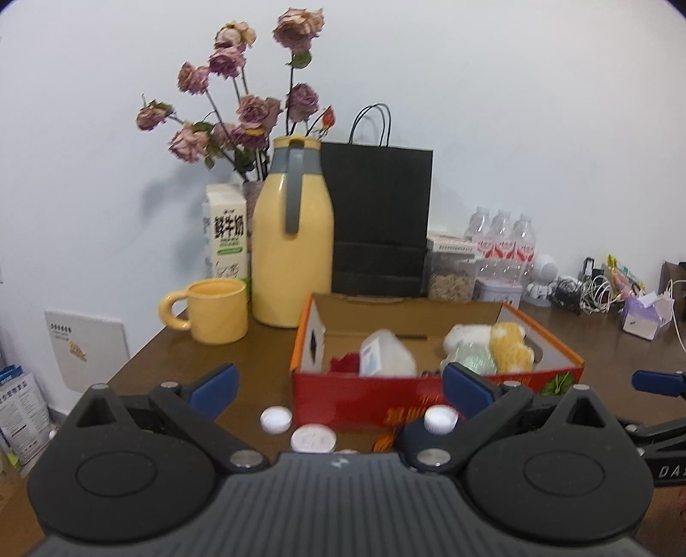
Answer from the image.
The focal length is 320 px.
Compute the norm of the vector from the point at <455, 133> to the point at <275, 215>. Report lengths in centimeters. 48.8
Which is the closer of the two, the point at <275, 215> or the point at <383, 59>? point at <275, 215>
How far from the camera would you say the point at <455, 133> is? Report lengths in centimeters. 66.0
